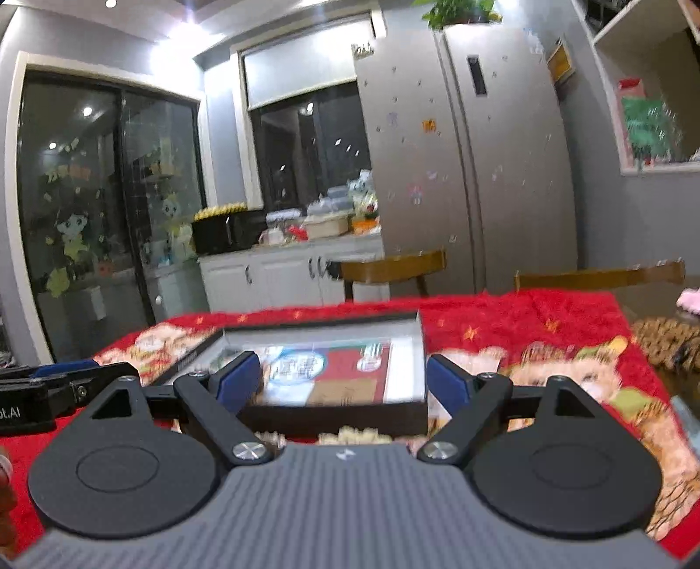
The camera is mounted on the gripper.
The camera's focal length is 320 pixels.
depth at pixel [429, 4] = 1.36 m
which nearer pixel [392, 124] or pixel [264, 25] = Pixel [392, 124]
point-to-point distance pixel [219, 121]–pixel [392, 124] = 1.73 m
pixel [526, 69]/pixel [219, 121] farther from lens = Pixel [219, 121]
